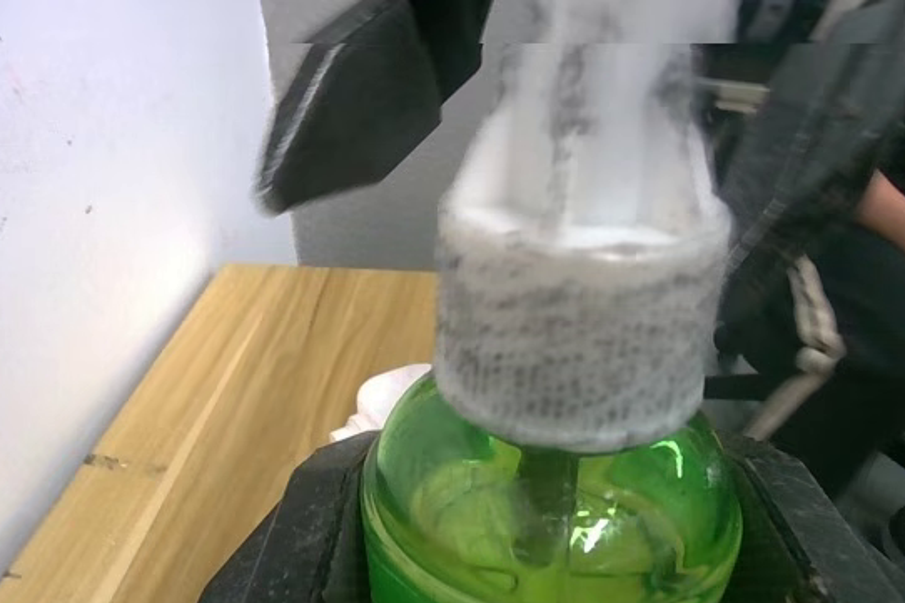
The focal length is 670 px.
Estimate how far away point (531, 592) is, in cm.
6.3
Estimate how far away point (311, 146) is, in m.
0.09
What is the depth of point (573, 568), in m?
0.06
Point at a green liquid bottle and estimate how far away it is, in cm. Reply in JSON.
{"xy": [548, 583], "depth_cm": 6.3}
